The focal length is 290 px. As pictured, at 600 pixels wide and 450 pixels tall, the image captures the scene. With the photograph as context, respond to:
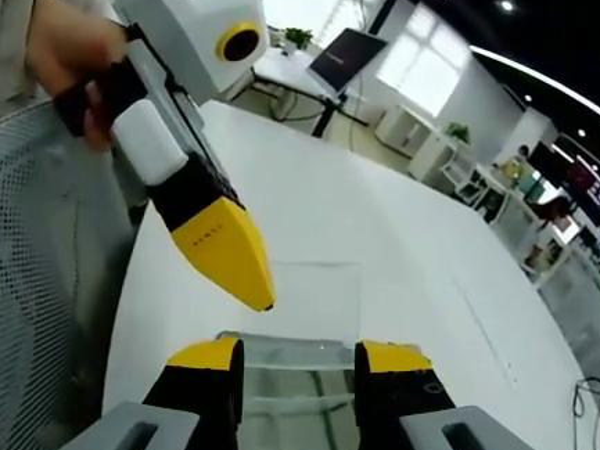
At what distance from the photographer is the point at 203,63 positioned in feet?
0.431

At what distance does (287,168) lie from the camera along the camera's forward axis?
564mm

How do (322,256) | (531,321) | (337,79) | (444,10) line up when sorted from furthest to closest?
(444,10) → (337,79) → (531,321) → (322,256)

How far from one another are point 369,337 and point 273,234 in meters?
0.182

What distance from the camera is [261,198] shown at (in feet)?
1.454

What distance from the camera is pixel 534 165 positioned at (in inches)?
106.85

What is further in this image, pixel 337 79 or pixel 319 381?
pixel 337 79

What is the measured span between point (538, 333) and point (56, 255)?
964 mm

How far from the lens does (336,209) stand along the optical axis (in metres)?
0.526

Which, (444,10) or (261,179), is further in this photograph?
(444,10)

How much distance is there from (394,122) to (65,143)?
4.684 metres

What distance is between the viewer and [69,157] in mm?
171

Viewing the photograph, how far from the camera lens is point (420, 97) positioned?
14.912 feet

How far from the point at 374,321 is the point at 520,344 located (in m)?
0.432

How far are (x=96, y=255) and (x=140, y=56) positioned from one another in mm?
201

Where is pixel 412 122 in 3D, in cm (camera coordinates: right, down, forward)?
(179.8, -162.3, 423.3)

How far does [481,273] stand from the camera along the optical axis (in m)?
0.642

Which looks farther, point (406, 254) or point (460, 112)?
point (460, 112)

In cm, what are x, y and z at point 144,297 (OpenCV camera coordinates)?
(-14.2, 6.8, 23.7)

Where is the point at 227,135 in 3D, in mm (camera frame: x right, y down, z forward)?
(-145, -180, 558)

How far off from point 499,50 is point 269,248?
5.653m

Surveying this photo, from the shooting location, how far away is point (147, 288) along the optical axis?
0.801 ft

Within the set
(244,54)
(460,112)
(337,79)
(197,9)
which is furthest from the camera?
(460,112)
